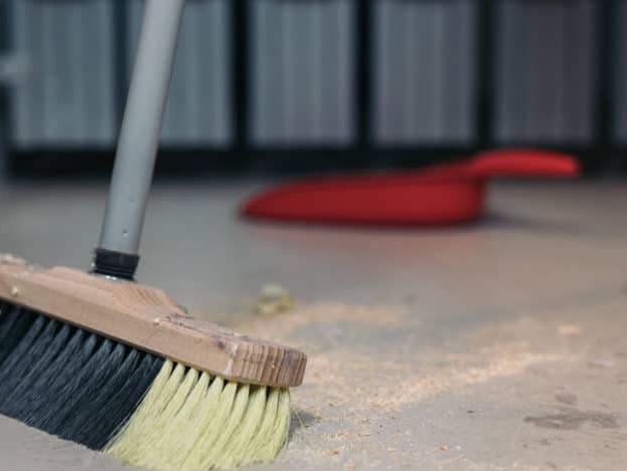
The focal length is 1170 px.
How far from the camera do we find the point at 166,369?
939 mm

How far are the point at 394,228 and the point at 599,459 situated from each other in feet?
4.37

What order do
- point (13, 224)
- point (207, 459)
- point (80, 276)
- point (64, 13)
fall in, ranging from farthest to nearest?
point (64, 13) → point (13, 224) → point (80, 276) → point (207, 459)

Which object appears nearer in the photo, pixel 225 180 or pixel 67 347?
pixel 67 347

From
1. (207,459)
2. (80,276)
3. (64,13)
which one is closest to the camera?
(207,459)

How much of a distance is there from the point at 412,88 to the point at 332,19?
0.27m

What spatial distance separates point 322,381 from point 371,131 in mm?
1974

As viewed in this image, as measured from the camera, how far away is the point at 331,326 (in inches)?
54.6

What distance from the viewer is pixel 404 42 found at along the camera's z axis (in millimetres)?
3016

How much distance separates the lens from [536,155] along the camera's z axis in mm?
1918

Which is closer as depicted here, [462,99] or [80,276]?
[80,276]

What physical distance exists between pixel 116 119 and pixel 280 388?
2167 millimetres

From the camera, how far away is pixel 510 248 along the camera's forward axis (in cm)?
200

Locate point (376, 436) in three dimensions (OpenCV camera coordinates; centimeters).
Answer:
(5, 17, 97)

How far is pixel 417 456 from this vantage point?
920 mm

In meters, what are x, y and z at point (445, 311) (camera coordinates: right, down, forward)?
(0.17, 0.10, 1.48)

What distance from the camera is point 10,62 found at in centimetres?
297

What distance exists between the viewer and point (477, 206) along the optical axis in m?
2.25

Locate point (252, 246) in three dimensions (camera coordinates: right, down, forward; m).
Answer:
(-0.11, 0.02, 2.04)

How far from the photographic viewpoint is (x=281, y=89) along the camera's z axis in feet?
9.88

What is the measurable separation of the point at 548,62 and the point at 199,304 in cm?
177

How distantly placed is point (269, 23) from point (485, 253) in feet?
4.11

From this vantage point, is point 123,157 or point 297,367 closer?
point 297,367
